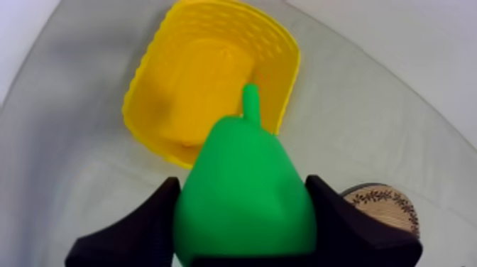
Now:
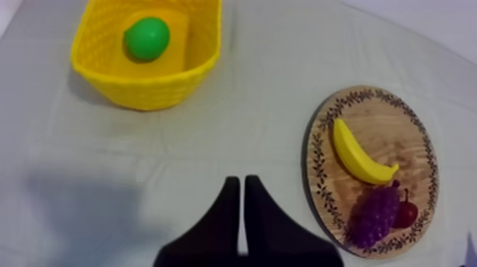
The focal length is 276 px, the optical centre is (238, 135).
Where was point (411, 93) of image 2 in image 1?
[426, 199]
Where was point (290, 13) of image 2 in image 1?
[357, 84]
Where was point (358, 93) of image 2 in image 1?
[378, 192]
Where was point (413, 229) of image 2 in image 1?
out of view
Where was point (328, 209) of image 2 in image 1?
out of view
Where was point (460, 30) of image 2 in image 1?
out of view
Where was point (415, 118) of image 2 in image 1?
[416, 226]
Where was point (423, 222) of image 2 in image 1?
out of view
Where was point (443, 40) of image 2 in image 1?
out of view
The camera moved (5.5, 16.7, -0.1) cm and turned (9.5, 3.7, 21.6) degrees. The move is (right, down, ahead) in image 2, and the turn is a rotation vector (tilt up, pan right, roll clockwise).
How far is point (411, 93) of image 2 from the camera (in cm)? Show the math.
Match in image 1: (426, 199)
Lens distortion: too large to triangulate
Depth ≈ 54.1 cm
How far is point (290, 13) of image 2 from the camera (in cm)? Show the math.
Match in image 1: (357, 84)
Lens distortion: too large to triangulate
Depth ≈ 53.5 cm
